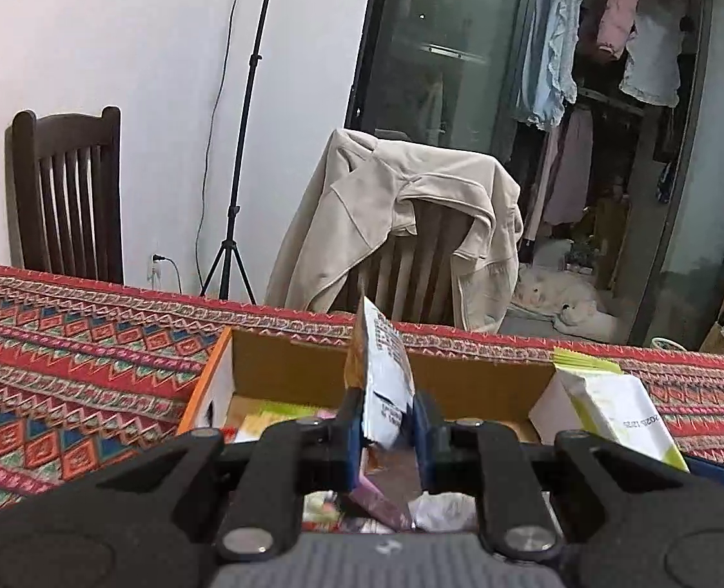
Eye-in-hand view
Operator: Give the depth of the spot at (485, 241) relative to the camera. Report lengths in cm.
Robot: 115.3 cm
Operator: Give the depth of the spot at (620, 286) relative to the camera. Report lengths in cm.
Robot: 350.2 cm
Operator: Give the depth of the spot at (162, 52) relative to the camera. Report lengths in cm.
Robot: 114.9 cm
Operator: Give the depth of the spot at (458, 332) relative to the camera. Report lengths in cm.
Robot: 65.8 cm
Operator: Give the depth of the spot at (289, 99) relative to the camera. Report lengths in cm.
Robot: 167.9 cm
